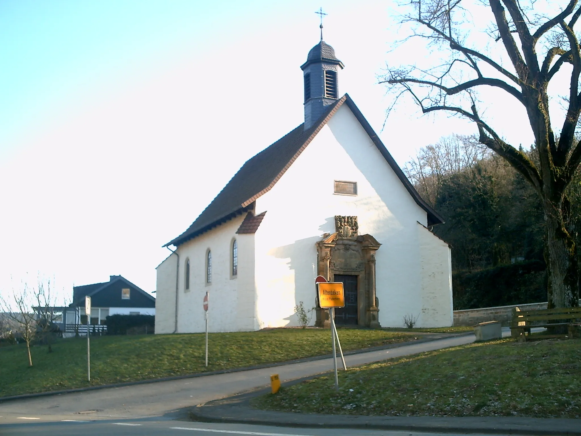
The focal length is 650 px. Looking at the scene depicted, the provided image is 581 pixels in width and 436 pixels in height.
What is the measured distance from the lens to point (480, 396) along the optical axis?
11.1 meters

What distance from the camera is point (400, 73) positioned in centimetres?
1866

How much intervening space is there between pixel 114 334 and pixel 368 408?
37.6 meters

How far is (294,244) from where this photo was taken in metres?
27.2

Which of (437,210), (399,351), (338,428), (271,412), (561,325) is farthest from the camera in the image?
(437,210)

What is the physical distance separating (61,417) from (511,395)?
8929 millimetres

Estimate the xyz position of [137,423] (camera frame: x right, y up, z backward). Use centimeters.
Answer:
(-278, -373, -1178)

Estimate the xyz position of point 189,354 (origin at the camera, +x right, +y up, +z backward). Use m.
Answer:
(-3.24, -4.39, -20.91)

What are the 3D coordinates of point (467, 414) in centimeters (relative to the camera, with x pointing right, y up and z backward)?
(288, -318, -1057)

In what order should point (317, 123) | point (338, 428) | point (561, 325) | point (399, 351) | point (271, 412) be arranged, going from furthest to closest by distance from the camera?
1. point (317, 123)
2. point (399, 351)
3. point (561, 325)
4. point (271, 412)
5. point (338, 428)

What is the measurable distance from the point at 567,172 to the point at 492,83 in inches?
125

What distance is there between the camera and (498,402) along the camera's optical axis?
35.0 ft

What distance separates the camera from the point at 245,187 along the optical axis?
33.0 m

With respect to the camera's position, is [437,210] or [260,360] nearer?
[260,360]

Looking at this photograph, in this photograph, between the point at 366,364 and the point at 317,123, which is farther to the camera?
the point at 317,123

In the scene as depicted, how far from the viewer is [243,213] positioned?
2794cm

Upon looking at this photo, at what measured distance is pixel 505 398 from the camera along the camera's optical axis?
10.8 m

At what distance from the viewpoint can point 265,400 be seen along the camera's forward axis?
532 inches

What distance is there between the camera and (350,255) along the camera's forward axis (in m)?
28.1

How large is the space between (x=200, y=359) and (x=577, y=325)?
10937 mm

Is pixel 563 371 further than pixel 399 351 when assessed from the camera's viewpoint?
No

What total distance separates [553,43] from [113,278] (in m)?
53.2

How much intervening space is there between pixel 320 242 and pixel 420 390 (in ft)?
50.3
